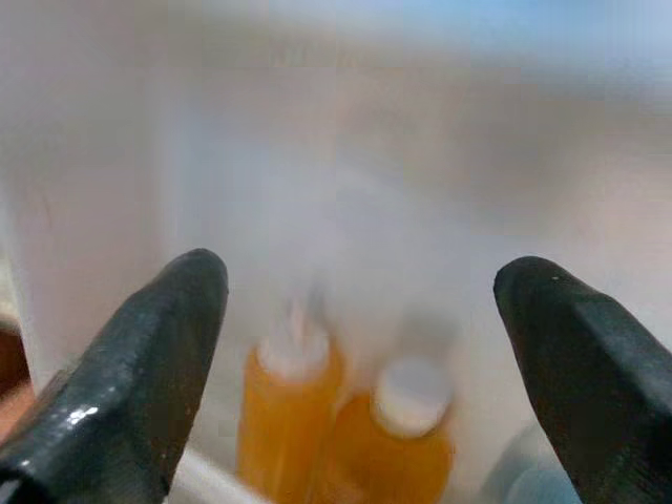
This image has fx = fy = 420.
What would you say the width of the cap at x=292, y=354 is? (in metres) Somewhere near 0.030 metres.
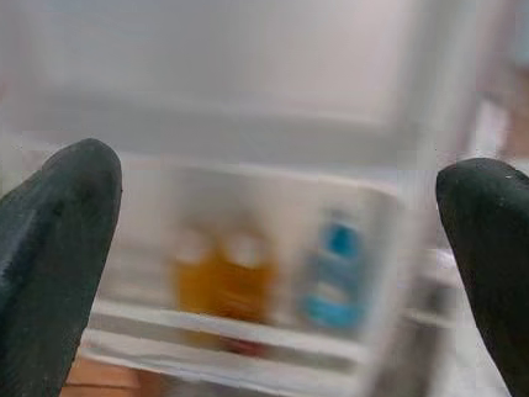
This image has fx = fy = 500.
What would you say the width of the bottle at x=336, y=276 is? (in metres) Somewhere near 0.057 metres.
